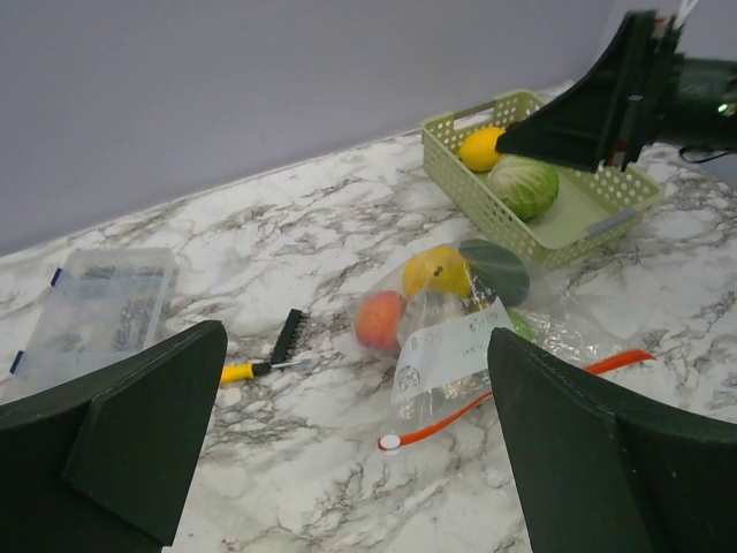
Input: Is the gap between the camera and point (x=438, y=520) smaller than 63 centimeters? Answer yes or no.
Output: Yes.
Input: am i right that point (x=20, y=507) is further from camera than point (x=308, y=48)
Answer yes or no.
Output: No.
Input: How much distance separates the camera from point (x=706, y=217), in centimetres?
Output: 67.5 centimeters.
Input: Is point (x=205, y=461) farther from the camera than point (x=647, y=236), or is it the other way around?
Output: Point (x=647, y=236).
